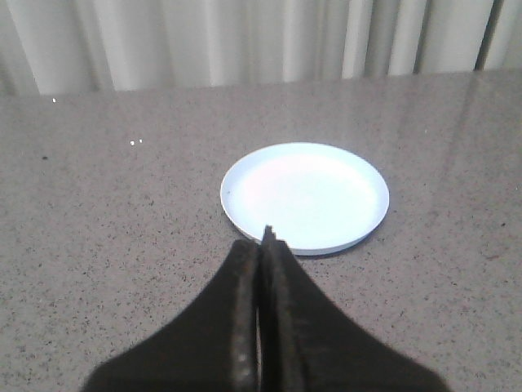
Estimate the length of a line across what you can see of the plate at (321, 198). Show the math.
Physical size: about 18.0 cm
Edges: (221, 199), (388, 199)
Apparent size = 388 - 221 = 167 px
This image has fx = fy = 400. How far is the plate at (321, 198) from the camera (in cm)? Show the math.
Depth = focal length * physical size / apparent size = 400 * 18.0 / 167 = 43.1 cm
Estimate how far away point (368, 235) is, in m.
0.411
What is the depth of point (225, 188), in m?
0.454
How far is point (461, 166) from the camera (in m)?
0.497
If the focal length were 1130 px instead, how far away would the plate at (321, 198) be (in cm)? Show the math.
Depth = focal length * physical size / apparent size = 1130 * 18.0 / 167 = 121.8 cm
